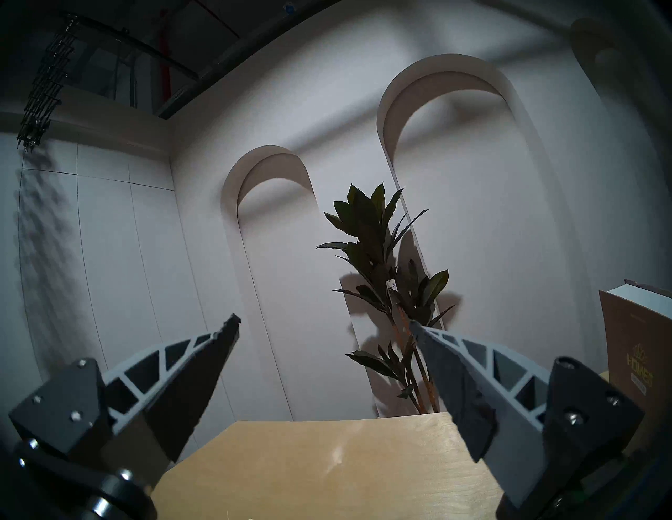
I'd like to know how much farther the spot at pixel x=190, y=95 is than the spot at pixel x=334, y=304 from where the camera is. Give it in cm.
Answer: 32
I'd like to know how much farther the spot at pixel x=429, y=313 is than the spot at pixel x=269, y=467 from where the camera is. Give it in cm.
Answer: 78
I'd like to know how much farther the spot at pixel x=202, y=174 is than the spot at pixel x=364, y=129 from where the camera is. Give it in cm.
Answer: 50
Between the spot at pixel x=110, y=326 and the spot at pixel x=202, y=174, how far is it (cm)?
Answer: 129
